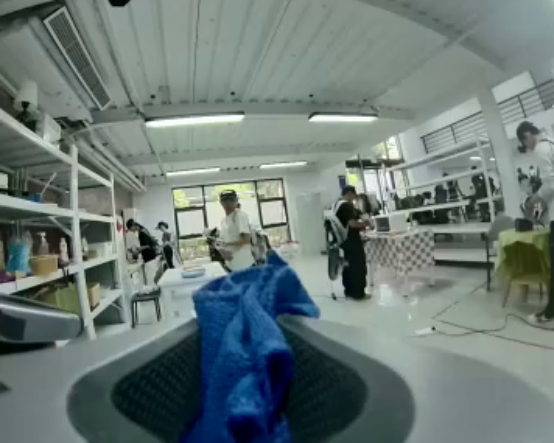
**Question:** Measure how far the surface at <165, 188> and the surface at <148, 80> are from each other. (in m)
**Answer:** 3.02 meters

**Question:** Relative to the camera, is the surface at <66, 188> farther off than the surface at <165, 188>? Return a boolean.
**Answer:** False

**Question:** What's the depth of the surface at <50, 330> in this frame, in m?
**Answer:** 0.12 meters

